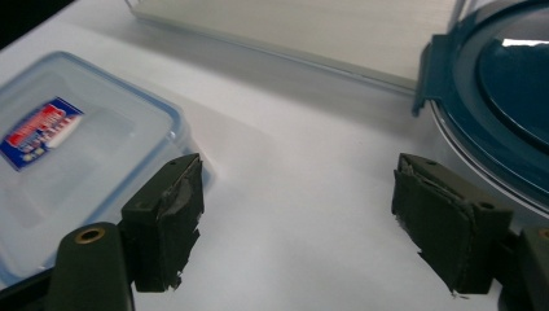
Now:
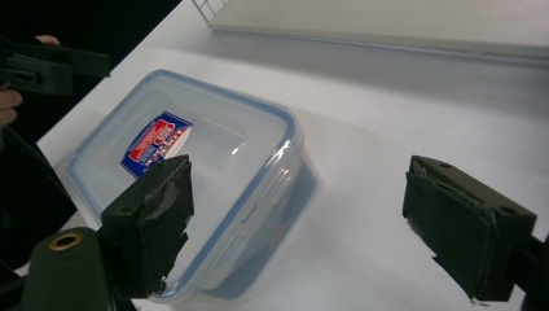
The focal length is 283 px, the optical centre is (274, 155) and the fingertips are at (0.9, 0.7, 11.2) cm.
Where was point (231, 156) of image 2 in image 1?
[119, 145]
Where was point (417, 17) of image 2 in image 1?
[318, 36]
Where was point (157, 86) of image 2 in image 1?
[54, 68]
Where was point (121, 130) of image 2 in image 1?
[3, 111]
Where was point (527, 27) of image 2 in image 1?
[392, 59]
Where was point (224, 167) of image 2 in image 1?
[112, 155]
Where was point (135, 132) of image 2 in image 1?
[19, 116]
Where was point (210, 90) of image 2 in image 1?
[109, 80]
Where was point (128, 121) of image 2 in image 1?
[14, 102]
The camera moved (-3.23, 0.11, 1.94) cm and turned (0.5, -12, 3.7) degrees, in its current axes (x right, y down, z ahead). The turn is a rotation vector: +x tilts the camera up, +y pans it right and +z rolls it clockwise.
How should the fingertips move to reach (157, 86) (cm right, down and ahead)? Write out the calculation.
Same point in image 1: (54, 68)
Lens distortion: small, but the shift is too small to rely on once the turn is undone
Depth by eye ≈ 24.5 cm
Right of the camera = (x - centre x) × depth / focal length = (157 - 274) × 24.5 / 283 = -10.1 cm
Down from the camera = (y - centre y) × depth / focal length = (86 - 155) × 24.5 / 283 = -6.0 cm
From the fingertips = (right, down, depth) - fingertips = (-10.1, -6.0, 24.5) - (0.9, 0.7, 11.2) = (-11.0, -6.7, 13.3) cm
Would the fingertips close on that exact spot? no
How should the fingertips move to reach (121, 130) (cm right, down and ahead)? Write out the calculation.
Same point in image 1: (3, 111)
Lens distortion: small
With the camera's turn undone = (3, 111) rotated by (-0.5, 12, -3.7) degrees = (97, 133)
Shift in x = 97 - 121 = -24 px
Pixels from centre = 97 - 274 = -177 px
Depth = (focal length × move right - pixels from centre × move ahead) / shift = (283 × (-3.23) - (-177) × 1.94) / (-24) = (-914.09 - (-343.38)) / (-24) = -570.71 / (-24) = 23.8 cm
Right of the camera = (x - centre x) × depth / focal length = (121 - 274) × 23.8 / 283 = -12.9 cm
Down from the camera = (y - centre y) × depth / focal length = (130 - 155) × 23.8 / 283 = -2.1 cm
From the fingertips = (right, down, depth) - fingertips = (-12.9, -2.1, 23.8) - (0.9, 0.7, 11.2) = (-13.8, -2.8, 12.6) cm
Would the fingertips close on that exact spot? no
